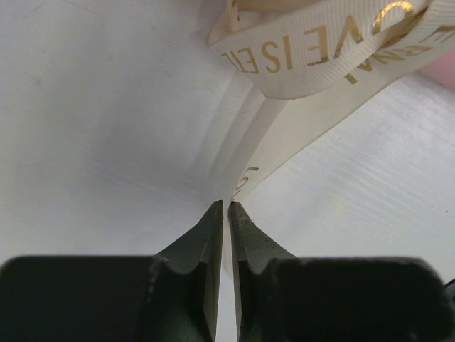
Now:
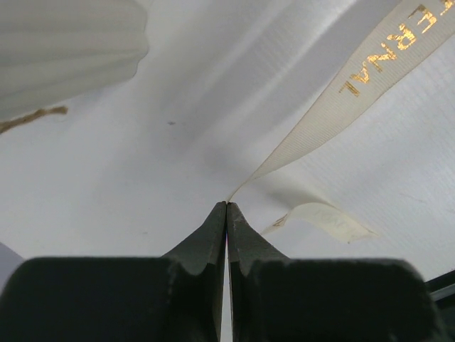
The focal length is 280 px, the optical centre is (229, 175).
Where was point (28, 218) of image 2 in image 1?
out of view
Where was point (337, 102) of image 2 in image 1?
hidden
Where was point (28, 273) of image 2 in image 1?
on the gripper
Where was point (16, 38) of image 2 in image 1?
out of view
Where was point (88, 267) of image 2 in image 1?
on the gripper
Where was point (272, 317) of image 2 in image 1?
on the gripper
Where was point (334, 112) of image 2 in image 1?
hidden
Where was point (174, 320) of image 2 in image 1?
on the gripper
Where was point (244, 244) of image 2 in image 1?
on the gripper
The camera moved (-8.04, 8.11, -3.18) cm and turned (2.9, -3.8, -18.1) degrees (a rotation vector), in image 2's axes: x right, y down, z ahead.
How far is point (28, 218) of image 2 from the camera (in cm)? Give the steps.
Same point in image 1: out of view, so can't triangulate
Depth ~ 32.3 cm
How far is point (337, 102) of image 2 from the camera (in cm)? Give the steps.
Same point in image 1: hidden, so can't triangulate
Depth ~ 19.2 cm
